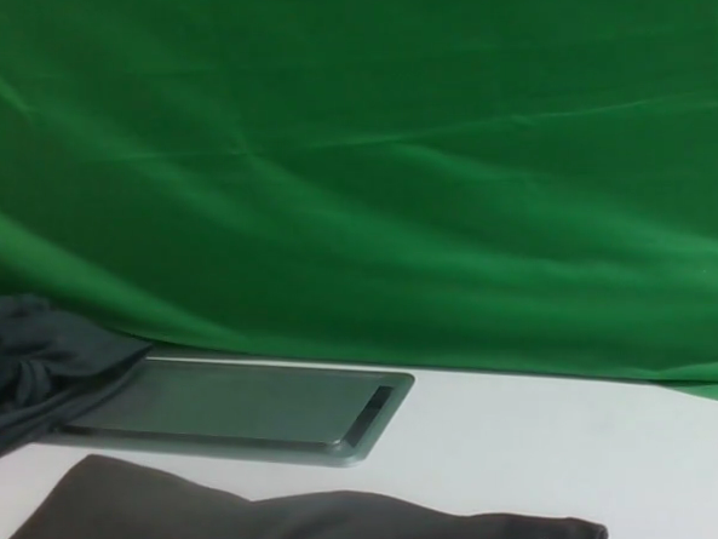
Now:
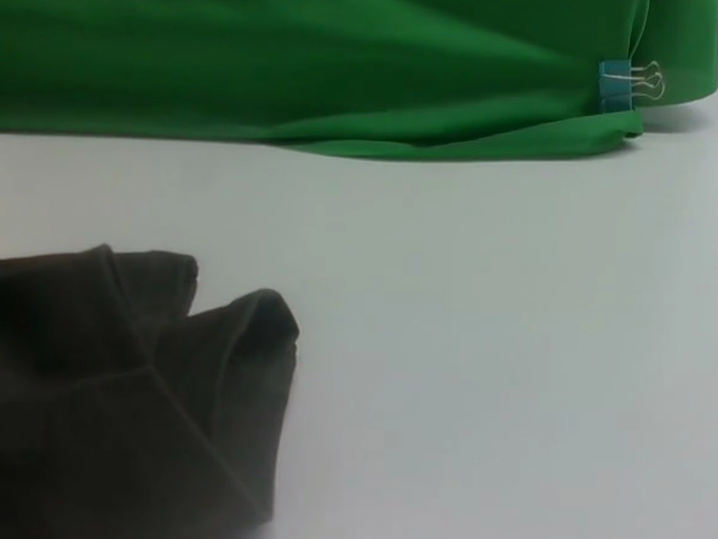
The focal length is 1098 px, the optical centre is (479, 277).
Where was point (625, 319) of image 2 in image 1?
out of view
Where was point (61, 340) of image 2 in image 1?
out of view
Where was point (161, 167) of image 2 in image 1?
[569, 413]
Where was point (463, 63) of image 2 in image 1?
out of view
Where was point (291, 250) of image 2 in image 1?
[689, 514]
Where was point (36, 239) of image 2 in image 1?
[472, 489]
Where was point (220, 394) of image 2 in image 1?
out of view
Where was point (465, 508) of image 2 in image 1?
out of view
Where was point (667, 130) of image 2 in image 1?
out of view
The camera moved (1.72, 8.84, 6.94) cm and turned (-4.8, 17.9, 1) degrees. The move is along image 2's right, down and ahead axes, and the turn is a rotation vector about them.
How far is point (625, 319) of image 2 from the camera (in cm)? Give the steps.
In image 1: out of view, so can't triangulate
Depth by eye ≈ 48.4 cm
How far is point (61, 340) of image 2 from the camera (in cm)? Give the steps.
In image 1: out of view, so can't triangulate
Depth by eye ≈ 39.7 cm
